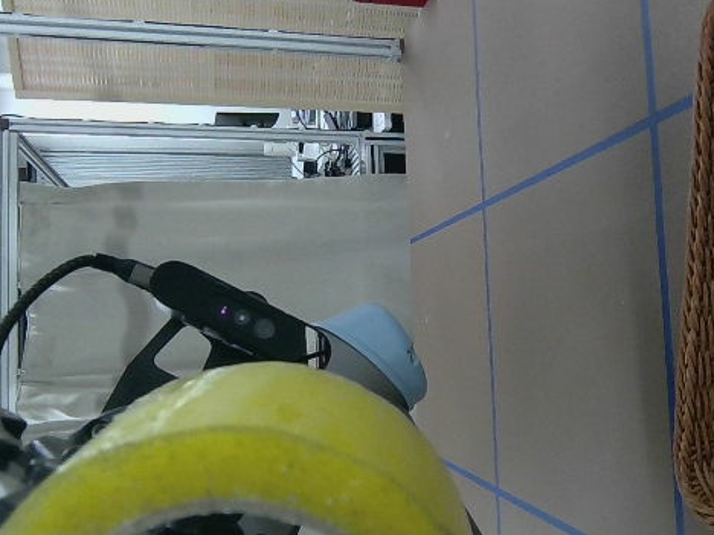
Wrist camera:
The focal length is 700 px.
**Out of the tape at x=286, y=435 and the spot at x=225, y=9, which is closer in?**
The tape at x=286, y=435.

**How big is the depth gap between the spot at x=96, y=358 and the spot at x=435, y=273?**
538 mm.

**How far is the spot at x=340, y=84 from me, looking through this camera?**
1901 mm.

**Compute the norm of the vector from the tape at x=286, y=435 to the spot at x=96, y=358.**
1779 mm.

